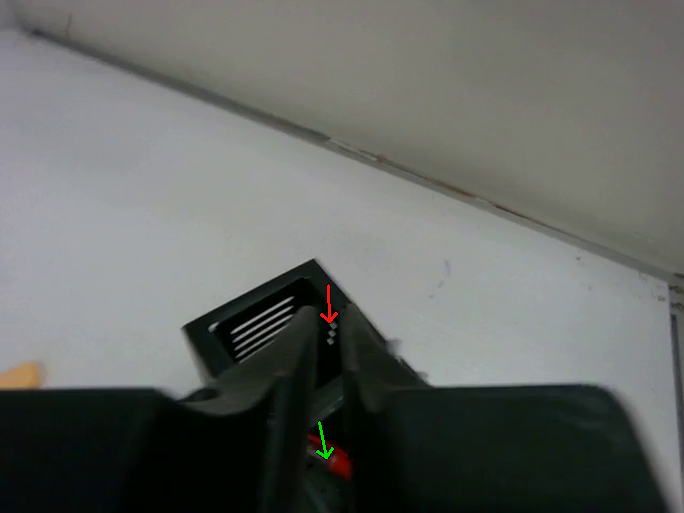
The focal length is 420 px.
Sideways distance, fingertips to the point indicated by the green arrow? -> Left by 0.5 cm
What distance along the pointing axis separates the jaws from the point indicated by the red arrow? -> 7.4 cm
